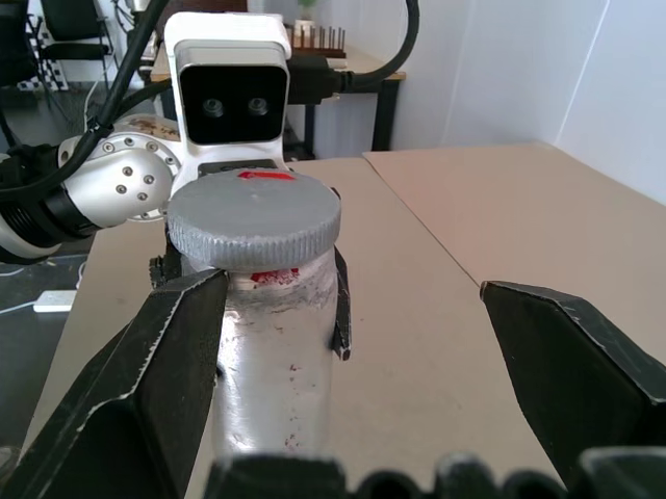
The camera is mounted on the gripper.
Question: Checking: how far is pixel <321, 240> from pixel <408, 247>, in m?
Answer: 0.382 meters

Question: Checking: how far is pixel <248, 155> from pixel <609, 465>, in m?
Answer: 0.162 meters

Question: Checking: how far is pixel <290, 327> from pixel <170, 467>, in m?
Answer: 0.057 meters

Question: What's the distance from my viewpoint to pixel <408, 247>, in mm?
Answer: 480 millimeters

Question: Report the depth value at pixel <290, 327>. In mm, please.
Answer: 119 millimeters

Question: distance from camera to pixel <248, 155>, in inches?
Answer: 7.1 inches

